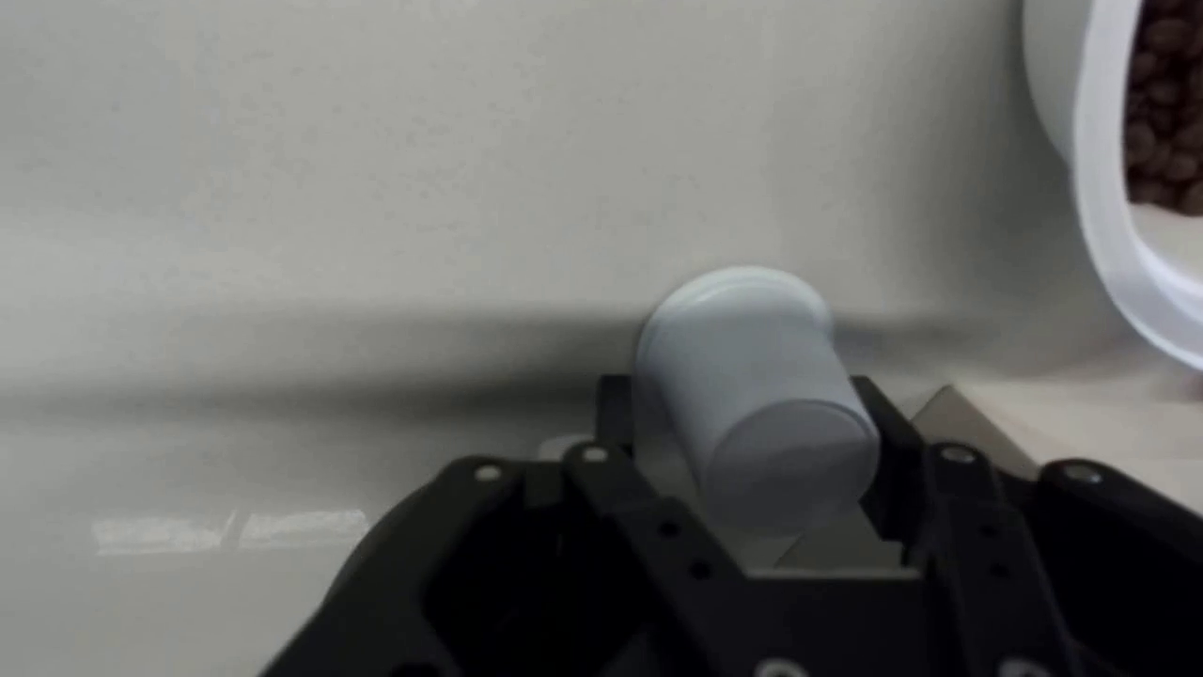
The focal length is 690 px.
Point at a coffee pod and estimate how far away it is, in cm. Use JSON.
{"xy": [758, 401], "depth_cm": 13.7}
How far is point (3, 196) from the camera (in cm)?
12.9
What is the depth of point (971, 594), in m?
0.082
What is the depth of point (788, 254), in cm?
16.5
